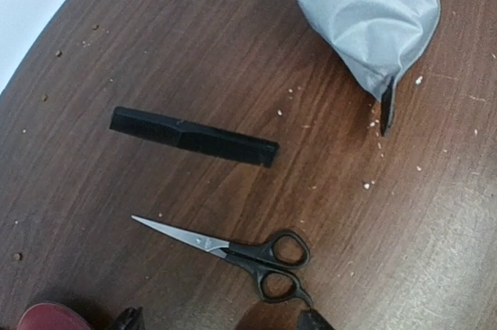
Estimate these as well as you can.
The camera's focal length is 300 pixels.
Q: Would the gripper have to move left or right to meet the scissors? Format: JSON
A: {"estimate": "right"}
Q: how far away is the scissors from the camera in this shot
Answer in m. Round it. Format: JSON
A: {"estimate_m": 0.21}
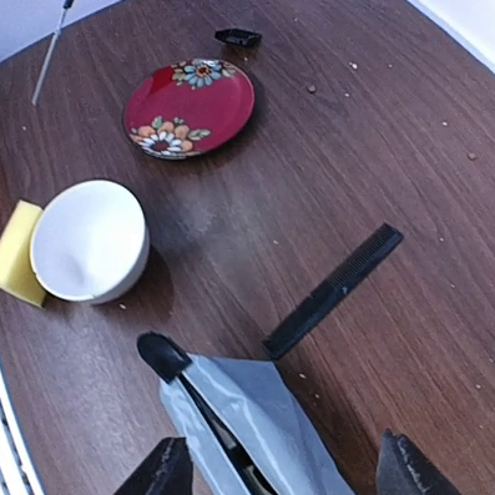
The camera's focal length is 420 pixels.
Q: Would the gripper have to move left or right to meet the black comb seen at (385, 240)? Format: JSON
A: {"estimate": "right"}
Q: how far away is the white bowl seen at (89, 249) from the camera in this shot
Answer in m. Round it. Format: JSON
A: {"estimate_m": 0.40}
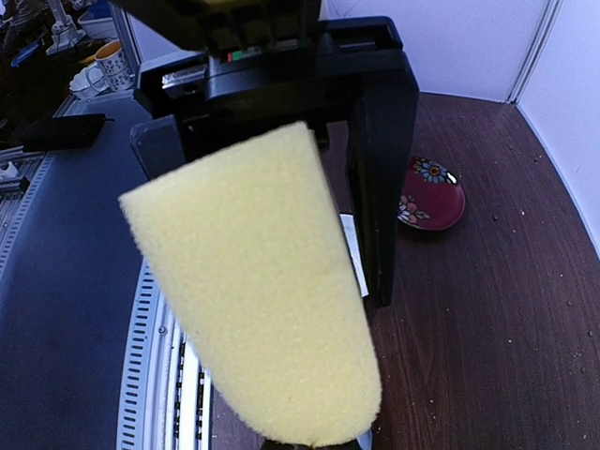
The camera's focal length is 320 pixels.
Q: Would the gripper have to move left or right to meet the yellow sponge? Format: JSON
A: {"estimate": "left"}
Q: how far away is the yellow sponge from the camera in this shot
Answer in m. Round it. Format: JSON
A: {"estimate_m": 0.06}
